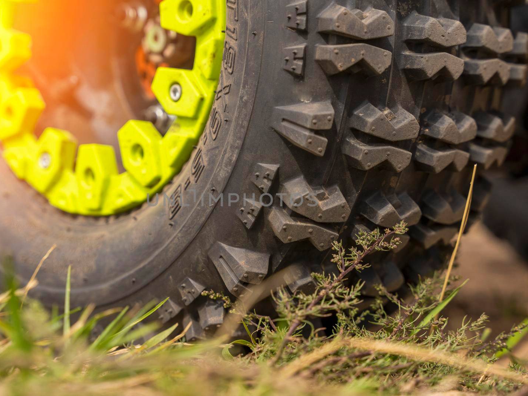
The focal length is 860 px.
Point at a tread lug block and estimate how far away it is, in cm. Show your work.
Position in the image: (352, 59)
Edges: (315, 57), (391, 60)
Apparent size = sqrt((391 - 315)^2 + (60 - 57)^2) = 76 px
Actual size ≈ 5.9 cm
Depth = focal length * actual size / apparent size = 860 * 5.9 / 76 = 66.8 cm
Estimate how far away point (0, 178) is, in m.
0.993
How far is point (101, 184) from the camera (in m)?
0.874
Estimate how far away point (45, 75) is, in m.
1.042
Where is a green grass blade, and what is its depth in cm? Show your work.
Position in the image: (67, 304)
Edges: (65, 336), (68, 265)
Apparent size = sqrt((68 - 65)^2 + (336 - 265)^2) = 71 px
Actual size ≈ 5.9 cm
Depth = focal length * actual size / apparent size = 860 * 5.9 / 71 = 71.5 cm
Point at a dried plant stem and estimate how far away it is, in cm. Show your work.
Position in the image: (459, 234)
Edges: (440, 300), (475, 164)
Apparent size = sqrt((475 - 440)^2 + (300 - 164)^2) = 140 px
Actual size ≈ 13.0 cm
Depth = focal length * actual size / apparent size = 860 * 13.0 / 140 = 79.9 cm
